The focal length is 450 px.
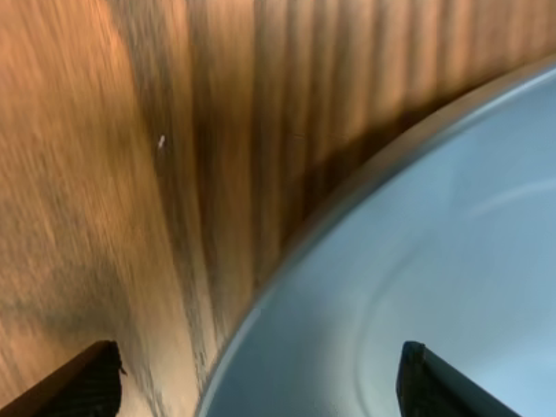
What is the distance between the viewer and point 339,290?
0.127 metres

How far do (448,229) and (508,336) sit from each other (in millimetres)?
43

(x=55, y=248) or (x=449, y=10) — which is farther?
(x=55, y=248)

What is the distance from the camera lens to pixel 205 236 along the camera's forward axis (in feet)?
0.408

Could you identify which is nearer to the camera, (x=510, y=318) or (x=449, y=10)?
(x=449, y=10)

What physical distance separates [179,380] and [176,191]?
66 mm

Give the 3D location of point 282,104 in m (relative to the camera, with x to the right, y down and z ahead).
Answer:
(0.001, -0.026, 0.110)

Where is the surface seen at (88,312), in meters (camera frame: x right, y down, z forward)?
(-0.059, 0.032, 0.136)

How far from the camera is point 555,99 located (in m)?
0.105

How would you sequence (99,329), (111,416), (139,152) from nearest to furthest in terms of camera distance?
1. (111,416)
2. (139,152)
3. (99,329)

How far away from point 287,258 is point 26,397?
0.072 meters

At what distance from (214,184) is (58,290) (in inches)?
2.39

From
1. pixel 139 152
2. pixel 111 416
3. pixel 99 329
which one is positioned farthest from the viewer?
pixel 99 329

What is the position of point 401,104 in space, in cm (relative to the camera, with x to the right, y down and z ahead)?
(3.0, -2.5, 10.9)

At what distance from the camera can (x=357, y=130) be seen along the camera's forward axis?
11.2cm

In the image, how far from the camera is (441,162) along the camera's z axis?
111mm

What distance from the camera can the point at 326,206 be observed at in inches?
4.67

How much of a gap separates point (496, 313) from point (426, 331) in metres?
0.021

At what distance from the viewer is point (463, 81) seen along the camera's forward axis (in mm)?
107

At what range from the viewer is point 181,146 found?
0.375 ft

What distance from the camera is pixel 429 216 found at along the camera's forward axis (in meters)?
0.118

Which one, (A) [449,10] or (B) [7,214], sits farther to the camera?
(B) [7,214]

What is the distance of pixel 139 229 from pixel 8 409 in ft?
0.214
